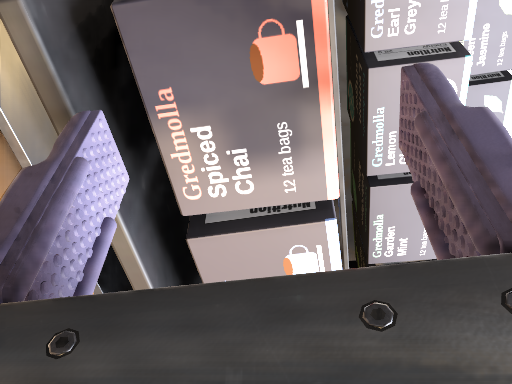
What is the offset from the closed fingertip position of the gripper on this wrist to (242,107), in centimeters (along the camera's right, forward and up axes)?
(-0.4, 1.2, 0.8)

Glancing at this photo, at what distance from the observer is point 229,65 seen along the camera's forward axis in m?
0.155

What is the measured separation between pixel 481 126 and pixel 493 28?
38.1 centimetres

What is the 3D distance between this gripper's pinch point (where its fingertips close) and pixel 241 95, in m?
0.016

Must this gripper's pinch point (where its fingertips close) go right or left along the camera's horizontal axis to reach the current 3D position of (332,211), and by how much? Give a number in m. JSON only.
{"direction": "right", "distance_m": 0.033}

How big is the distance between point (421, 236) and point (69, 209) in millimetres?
334

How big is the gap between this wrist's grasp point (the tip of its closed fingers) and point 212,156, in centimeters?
3.1

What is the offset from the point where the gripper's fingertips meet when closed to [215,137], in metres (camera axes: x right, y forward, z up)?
(-0.014, 0.020, -0.001)

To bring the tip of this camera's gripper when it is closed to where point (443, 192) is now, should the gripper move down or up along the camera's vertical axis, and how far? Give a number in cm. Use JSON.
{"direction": "down", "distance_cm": 2.1}

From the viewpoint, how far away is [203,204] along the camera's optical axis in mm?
192

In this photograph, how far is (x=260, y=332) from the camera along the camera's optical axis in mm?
62

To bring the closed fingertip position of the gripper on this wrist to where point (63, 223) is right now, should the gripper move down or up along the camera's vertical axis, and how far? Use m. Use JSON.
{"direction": "down", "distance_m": 0.029}

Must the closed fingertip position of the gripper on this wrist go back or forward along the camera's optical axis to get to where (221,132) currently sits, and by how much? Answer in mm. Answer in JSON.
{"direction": "forward", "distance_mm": 19}

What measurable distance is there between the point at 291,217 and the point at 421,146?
0.283 ft

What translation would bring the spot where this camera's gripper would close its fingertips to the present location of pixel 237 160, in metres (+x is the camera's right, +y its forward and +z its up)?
(-0.006, 0.026, -0.009)

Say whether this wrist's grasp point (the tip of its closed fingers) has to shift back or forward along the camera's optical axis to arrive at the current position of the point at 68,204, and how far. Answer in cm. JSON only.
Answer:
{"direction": "back", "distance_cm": 3.7}

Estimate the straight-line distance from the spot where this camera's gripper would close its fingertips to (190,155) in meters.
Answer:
0.035

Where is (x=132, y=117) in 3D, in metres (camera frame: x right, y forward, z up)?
(-0.057, 0.217, 0.034)

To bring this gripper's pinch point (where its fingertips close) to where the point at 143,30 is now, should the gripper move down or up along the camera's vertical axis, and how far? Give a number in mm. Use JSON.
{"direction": "up", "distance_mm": 30}

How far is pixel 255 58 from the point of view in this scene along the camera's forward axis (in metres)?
0.153
